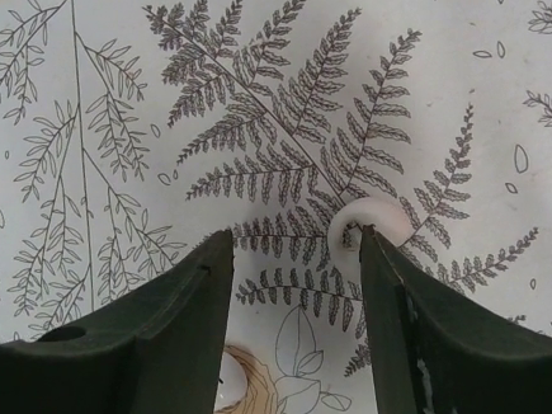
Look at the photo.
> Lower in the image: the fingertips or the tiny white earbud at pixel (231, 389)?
the tiny white earbud at pixel (231, 389)
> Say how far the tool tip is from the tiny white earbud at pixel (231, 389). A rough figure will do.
6 centimeters
